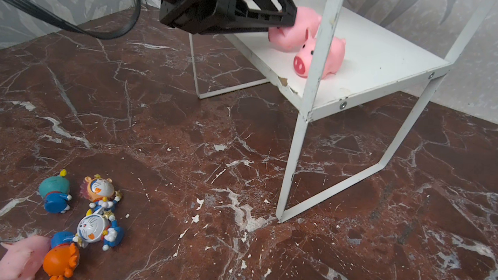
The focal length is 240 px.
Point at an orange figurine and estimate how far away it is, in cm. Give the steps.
Position in the image: (62, 258)
Endpoints: (56, 246), (68, 277)
Span in the image = √((68 − 56)² + (277 − 246)²) = 33 px
Actual span ≈ 3.2 cm
Depth = focal length × actual span ÷ span in the image = 240 × 3.2 ÷ 33 = 23.3 cm
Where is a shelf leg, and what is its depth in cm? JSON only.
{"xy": [242, 86], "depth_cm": 49.4}
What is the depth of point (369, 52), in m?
0.257
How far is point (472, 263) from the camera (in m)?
0.295
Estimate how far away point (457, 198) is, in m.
0.358
